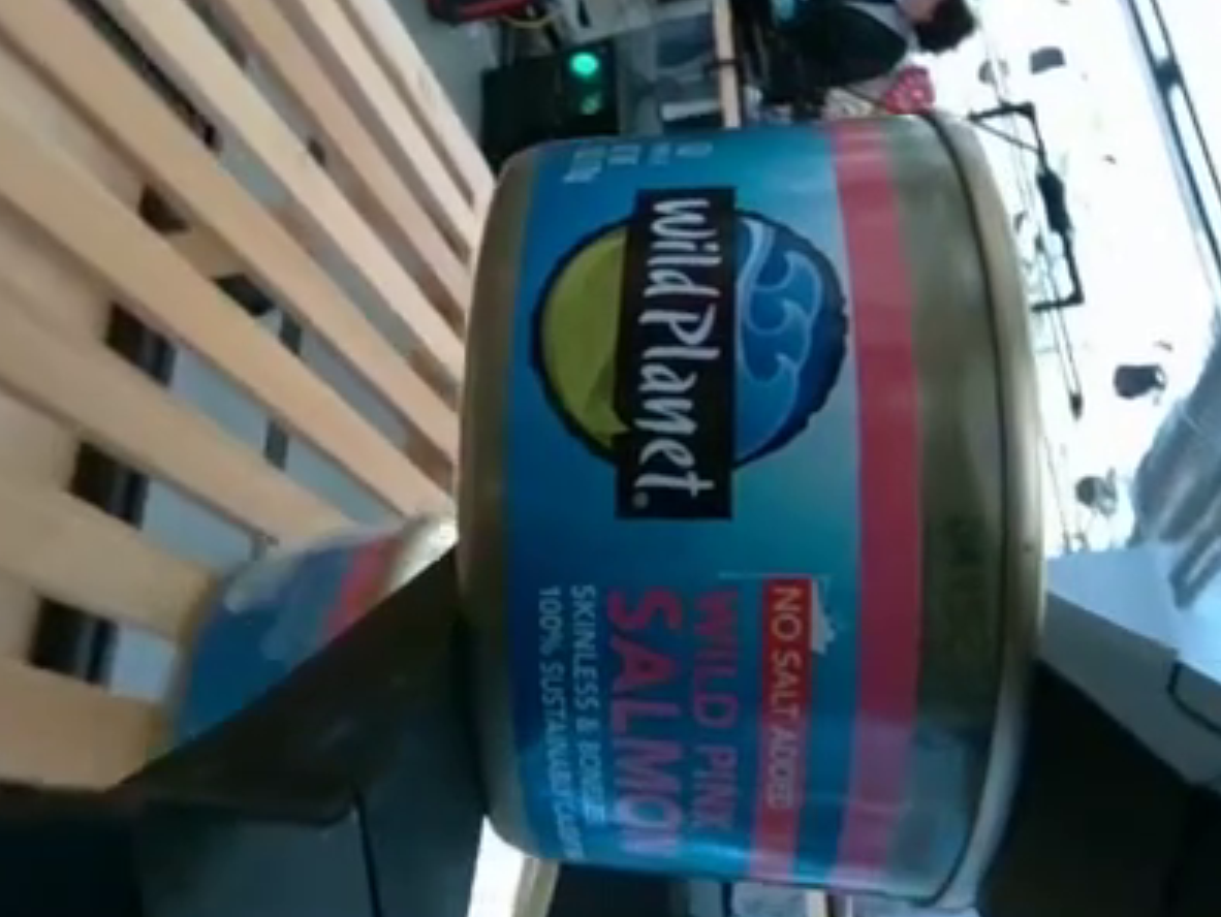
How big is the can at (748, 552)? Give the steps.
Real size: about 6.8 cm
Edges: (736, 130), (758, 877)
Size in the image = sqrt((758 - 736)^2 + (877 - 130)^2) = 747 px
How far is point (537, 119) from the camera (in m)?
3.14
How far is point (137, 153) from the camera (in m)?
0.19
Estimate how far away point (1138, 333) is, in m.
3.58
